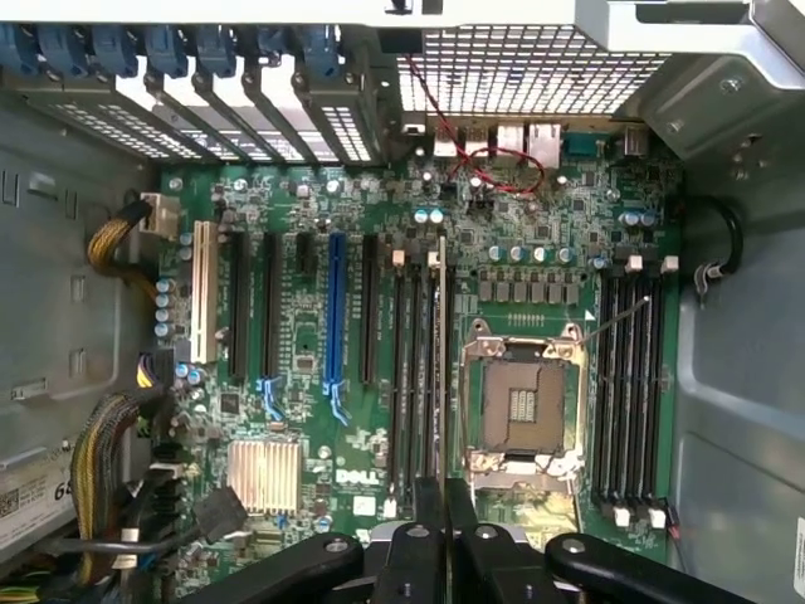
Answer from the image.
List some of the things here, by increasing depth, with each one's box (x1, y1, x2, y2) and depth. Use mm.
1. yellow black cable bundle: [70, 385, 165, 586], 233 mm
2. yellow black cable bundle: [87, 190, 157, 299], 244 mm
3. black cable connector: [42, 487, 248, 555], 260 mm
4. thin red wire: [405, 55, 546, 194], 268 mm
5. yellow black cable bundle: [137, 354, 158, 388], 279 mm
6. black cable connector: [660, 498, 680, 528], 285 mm
7. black cable connector: [123, 469, 172, 528], 295 mm
8. silver metal heatsink: [228, 440, 301, 515], 304 mm
9. green computer motherboard: [157, 133, 680, 594], 309 mm

